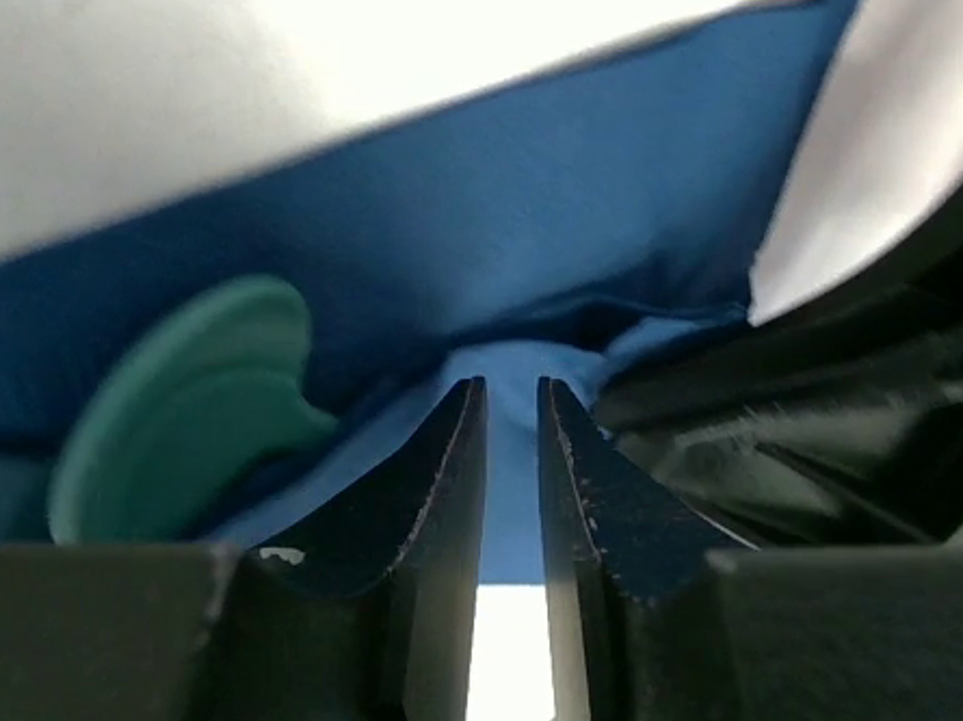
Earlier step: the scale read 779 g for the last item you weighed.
<question>The object located at 178,425 vs the object located at 535,219, which is nearer the lens? Tell me briefly.</question>
<answer>the object located at 178,425</answer>
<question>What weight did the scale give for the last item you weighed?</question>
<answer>The scale read 779 g.</answer>
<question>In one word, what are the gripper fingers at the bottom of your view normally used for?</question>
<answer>Grasping</answer>
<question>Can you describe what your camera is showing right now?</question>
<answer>My two dark gripper fingers are over blue fabric, with a curved teal-green object on the left, a shiny black item on the right, and white areas around the edges.</answer>
<question>What's the real length of the object located at 178,425, longest dimension? Answer in a sentence.</question>
<answer>That's around 1.6 in.</answer>
